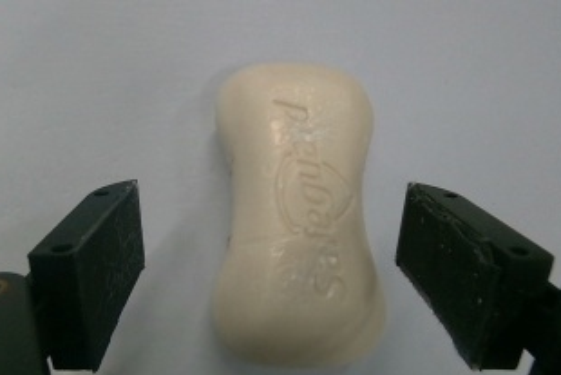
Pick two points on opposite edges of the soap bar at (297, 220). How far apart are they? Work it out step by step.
Actual span ≈ 8.8 cm
Opposite edges: (297, 64), (297, 366)
Apparent span = 366 - 64 = 302 px
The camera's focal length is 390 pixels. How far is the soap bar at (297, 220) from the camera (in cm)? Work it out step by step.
Distance = focal length · actual span / apparent span = 390 · 8.8 / 302 = 11.4 cm
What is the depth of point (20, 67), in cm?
13.9
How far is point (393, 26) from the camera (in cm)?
16.2
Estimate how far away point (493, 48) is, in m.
0.166
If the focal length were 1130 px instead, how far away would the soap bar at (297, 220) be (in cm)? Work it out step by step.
Distance = focal length · actual span / apparent span = 1130 · 8.8 / 302 = 32.9 cm
